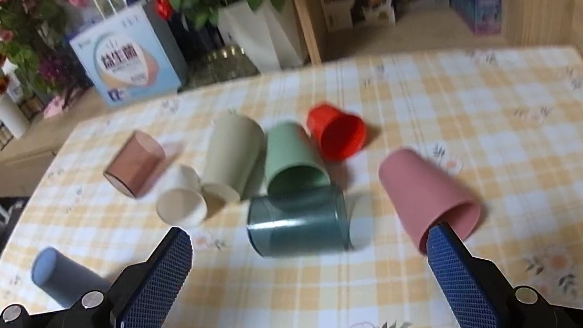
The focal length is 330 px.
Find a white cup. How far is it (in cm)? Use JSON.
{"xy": [181, 206], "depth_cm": 39.6}
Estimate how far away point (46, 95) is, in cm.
109.8
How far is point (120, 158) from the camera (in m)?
0.45
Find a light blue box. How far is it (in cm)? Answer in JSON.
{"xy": [132, 59], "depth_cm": 72.2}
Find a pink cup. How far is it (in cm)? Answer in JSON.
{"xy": [426, 197], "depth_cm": 27.7}
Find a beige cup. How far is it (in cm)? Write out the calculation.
Position in the image: (237, 142)
Edge pixels: (218, 198), (245, 116)
Apparent size = sqrt((245 - 218)^2 + (198 - 116)^2) = 86 px
Real size ≈ 11.4 cm
Depth = focal length * real size / apparent size = 330 * 11.4 / 86 = 43.7 cm
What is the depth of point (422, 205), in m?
0.28
